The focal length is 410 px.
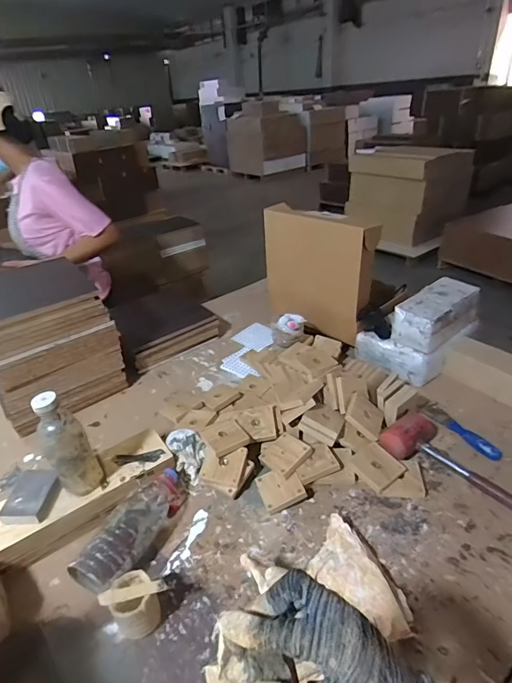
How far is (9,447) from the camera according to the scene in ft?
3.132

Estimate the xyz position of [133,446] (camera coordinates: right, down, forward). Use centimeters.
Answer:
(-26.0, 22.1, 85.6)

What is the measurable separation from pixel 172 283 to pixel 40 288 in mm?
1139

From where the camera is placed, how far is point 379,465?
811 millimetres

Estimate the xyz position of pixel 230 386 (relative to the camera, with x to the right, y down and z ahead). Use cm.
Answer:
(-7.0, 12.5, 112.8)

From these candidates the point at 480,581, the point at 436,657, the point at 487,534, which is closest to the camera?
the point at 436,657

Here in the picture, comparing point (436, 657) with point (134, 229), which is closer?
point (436, 657)

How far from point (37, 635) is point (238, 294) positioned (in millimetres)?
1258

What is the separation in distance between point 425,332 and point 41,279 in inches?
40.40

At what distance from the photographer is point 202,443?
33.84 inches

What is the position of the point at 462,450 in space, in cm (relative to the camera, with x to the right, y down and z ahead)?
(44.2, 23.2, 86.7)

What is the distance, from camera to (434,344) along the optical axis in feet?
3.350

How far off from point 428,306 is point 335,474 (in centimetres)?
49.5

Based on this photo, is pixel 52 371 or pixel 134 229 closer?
pixel 52 371

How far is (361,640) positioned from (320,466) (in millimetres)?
528

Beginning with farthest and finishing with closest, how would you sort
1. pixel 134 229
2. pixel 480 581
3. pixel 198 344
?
pixel 134 229, pixel 198 344, pixel 480 581

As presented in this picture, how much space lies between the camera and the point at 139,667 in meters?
0.571

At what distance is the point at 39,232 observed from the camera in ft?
4.697

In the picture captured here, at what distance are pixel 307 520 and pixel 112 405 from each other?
0.594m

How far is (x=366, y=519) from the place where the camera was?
747mm

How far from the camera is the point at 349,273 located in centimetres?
105.6

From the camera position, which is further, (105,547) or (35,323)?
(35,323)

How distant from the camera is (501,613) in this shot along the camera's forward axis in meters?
0.584
